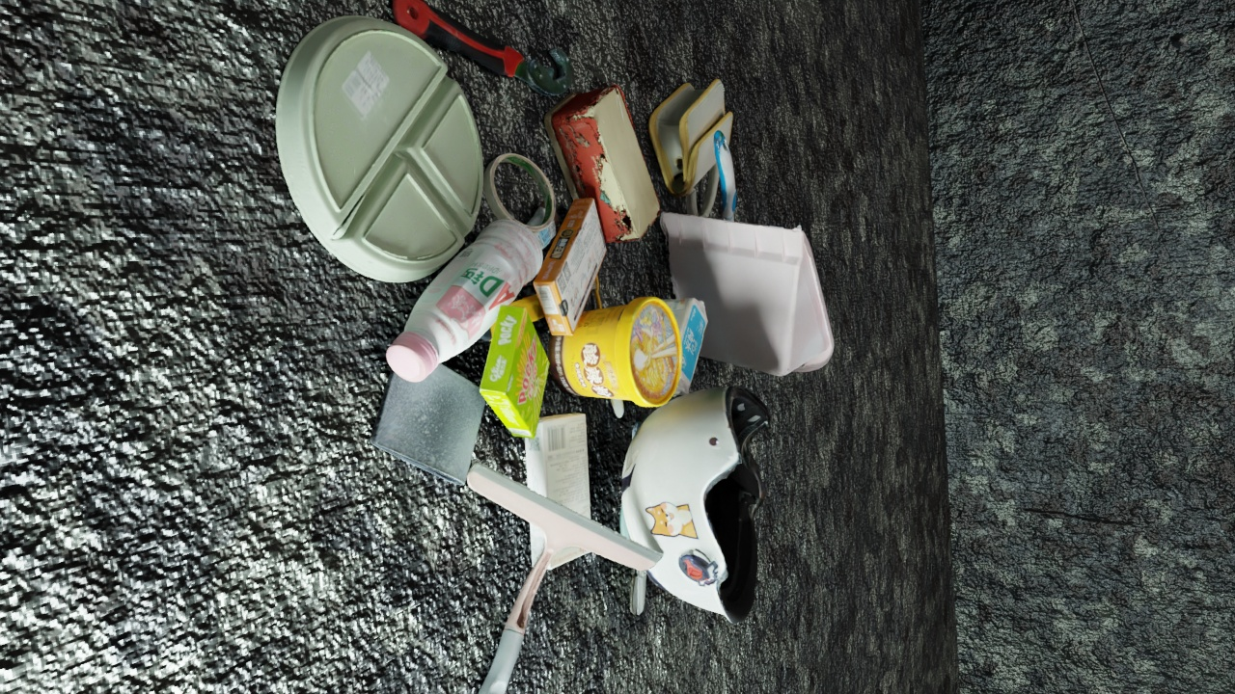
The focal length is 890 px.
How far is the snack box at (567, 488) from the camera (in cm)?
95.8
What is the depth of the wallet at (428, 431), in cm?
80.3
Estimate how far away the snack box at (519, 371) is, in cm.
85.3
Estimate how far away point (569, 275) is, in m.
0.954
